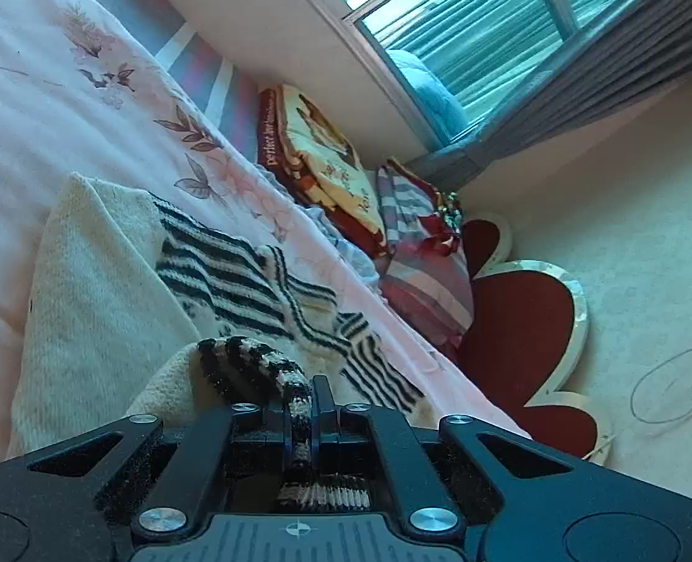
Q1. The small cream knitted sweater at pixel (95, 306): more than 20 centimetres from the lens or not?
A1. Nope.

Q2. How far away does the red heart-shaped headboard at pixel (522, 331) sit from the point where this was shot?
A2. The depth is 171 centimetres.

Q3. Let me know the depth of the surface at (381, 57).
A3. Somewhere near 170 centimetres.

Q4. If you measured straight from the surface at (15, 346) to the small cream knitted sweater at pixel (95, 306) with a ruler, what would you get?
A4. About 4 centimetres, straight-line.

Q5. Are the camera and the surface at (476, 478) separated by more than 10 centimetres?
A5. Nope.

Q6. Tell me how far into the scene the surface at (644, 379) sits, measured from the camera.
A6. Somewhere near 137 centimetres.

